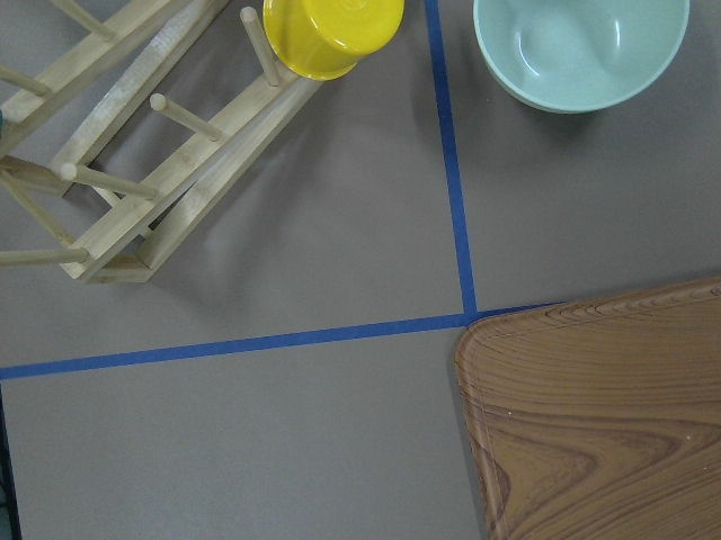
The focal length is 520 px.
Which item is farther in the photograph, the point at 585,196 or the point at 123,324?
the point at 123,324

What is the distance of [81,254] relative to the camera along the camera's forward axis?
1.072ft

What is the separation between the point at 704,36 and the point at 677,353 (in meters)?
0.235

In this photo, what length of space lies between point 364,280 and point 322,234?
1.96 inches

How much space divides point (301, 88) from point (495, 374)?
0.848ft

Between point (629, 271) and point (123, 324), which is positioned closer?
point (629, 271)

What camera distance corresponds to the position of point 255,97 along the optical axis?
36.4 cm

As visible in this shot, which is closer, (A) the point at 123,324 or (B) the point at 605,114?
(B) the point at 605,114

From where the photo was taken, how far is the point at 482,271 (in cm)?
40.4

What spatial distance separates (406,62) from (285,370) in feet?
0.859

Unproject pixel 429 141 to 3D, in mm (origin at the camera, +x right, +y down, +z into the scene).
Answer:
(53, -103, 408)

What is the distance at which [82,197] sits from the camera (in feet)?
1.441

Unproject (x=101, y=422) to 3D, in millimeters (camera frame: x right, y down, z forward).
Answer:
(-217, 125, 439)

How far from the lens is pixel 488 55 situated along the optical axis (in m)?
0.345

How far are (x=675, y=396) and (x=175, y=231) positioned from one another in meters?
0.395

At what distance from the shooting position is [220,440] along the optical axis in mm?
428

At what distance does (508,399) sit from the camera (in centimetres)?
39.2

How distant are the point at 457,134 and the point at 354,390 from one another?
21.7cm

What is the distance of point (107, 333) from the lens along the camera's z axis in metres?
0.438

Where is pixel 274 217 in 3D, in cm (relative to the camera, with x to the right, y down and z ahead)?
(-7.0, -4.5, 42.2)

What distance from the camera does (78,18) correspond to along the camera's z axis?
331 millimetres
